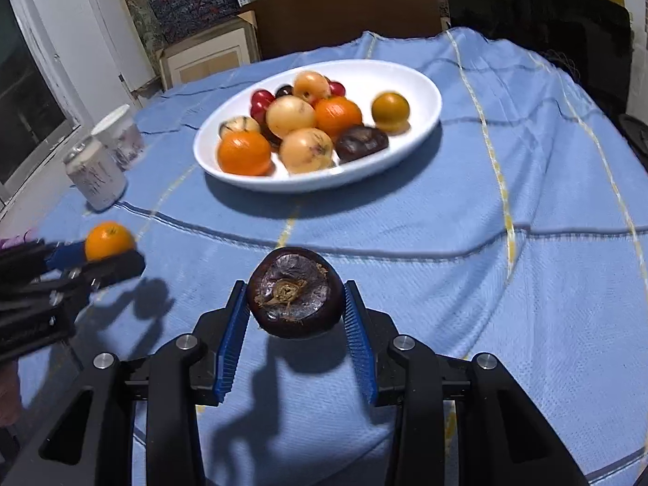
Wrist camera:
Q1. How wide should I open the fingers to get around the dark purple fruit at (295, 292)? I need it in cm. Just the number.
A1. 3.9

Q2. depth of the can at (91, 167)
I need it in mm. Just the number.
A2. 289

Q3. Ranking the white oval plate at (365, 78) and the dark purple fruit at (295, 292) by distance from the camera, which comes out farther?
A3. white oval plate

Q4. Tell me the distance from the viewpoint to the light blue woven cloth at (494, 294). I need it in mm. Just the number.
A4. 117

